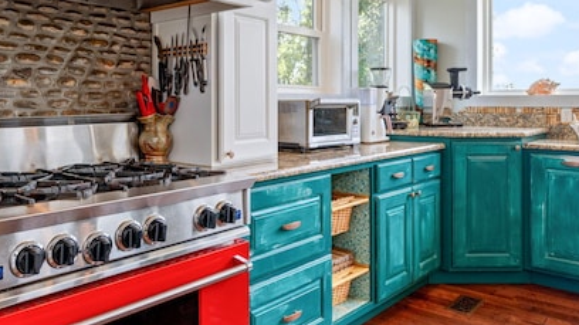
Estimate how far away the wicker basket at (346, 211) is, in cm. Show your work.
Opposite edges: (336, 191), (336, 236)
Real span ≈ 22.9 cm
Span in pixels = 236 - 191 = 45 px
Focal length ≈ 510 px
Distance from the camera = focal length × real span / span in pixels = 510 × 22.9 / 45 = 259.5 cm
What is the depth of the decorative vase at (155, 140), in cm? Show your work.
Opposite edges: (155, 113), (155, 162)
Real span ≈ 20.9 cm
Span in pixels = 162 - 113 = 49 px
Distance from the camera = focal length × real span / span in pixels = 510 × 20.9 / 49 = 217.5 cm
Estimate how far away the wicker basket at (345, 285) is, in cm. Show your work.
Opposite edges: (364, 264), (333, 306)
Real span ≈ 26.8 cm
Span in pixels = √((364 - 333)² + (306 - 264)²) = 52 px
Distance from the camera = focal length × real span / span in pixels = 510 × 26.8 / 52 = 262.8 cm
